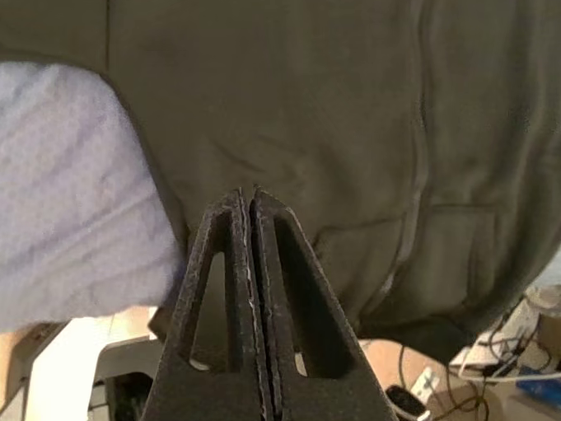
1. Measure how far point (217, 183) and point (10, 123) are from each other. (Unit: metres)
Roughly 0.148 m
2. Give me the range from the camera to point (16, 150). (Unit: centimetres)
Roughly 32.4 cm
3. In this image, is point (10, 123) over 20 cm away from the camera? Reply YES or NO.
YES
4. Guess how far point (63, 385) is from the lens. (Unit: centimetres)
Roughly 73.3 cm
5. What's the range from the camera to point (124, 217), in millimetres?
Roughly 375 mm
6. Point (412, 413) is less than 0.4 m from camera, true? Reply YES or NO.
NO
